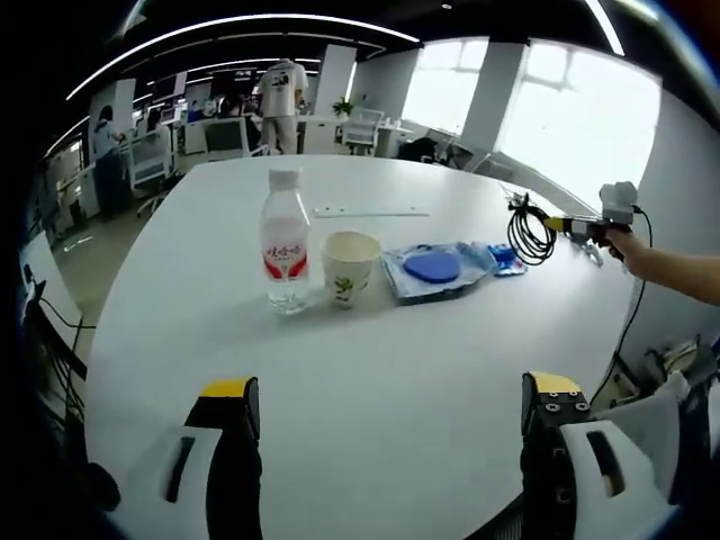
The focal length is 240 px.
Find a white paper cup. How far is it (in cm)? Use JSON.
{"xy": [351, 253], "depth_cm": 29.9}
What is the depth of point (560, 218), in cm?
32.5
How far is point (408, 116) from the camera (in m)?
3.569
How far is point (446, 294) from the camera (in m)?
0.371
